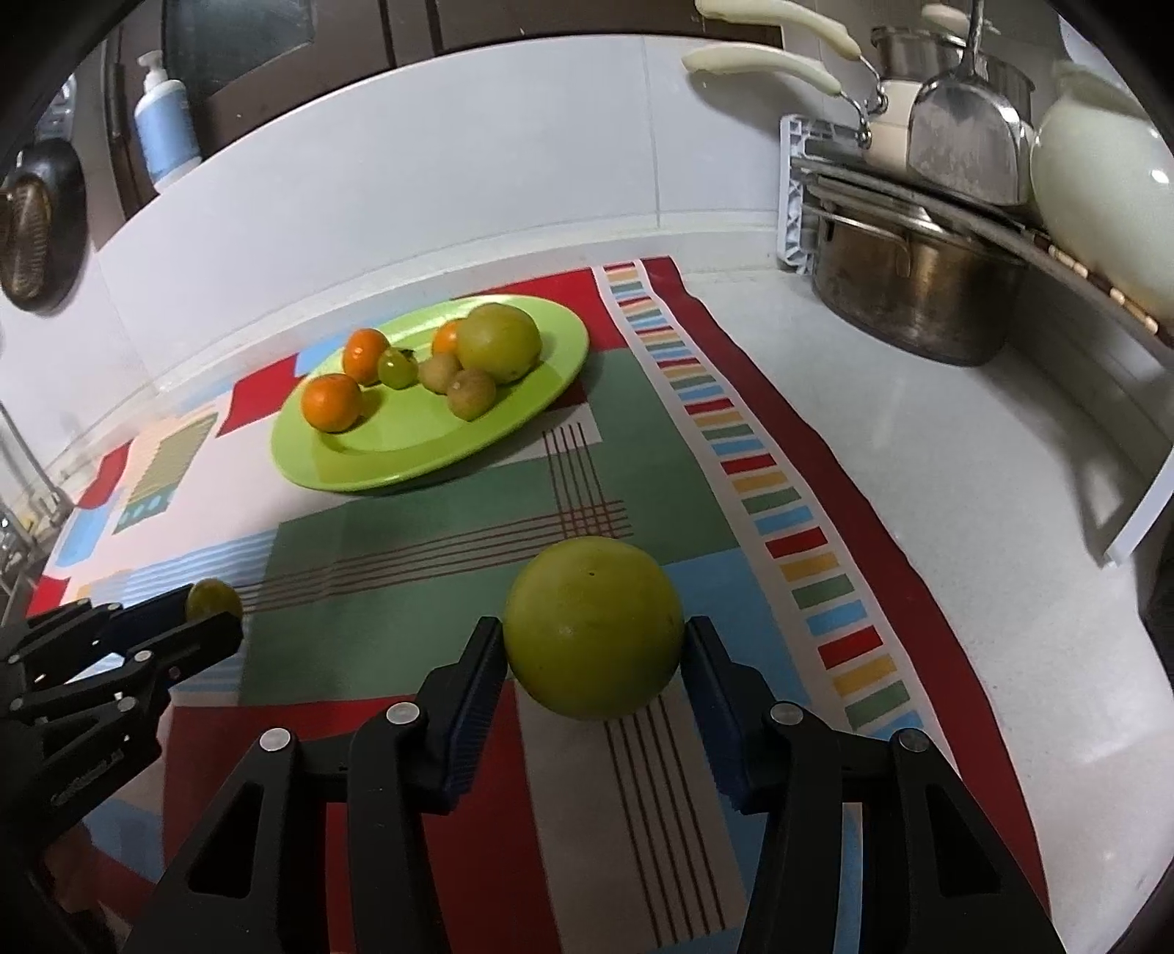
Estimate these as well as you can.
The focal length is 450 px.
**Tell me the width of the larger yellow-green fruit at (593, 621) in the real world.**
4.3 centimeters

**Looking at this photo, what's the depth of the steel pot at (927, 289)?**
23.0 centimeters

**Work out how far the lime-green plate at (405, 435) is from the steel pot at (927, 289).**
36.4 centimeters

